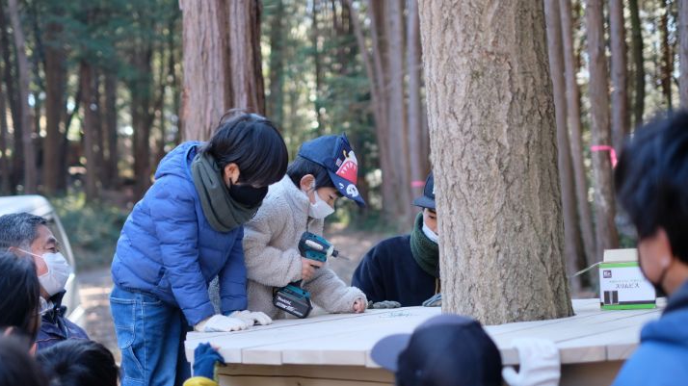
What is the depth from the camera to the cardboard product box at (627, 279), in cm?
353.9
